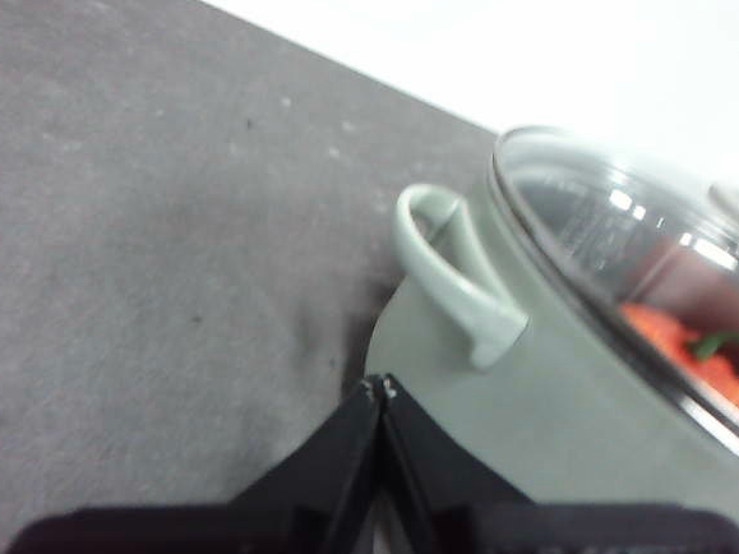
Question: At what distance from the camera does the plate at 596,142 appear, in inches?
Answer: Not in view

Question: am i right that pixel 324,119 is further from camera than pixel 73,95
Answer: Yes

Question: Measure the straight-line distance from pixel 661,446 to the steamer at 549,405. Measure in inches.
Answer: 1.2 inches

Question: Please identify which of pixel 275,407 and pixel 273,199 is nearest the camera.
Answer: Pixel 275,407

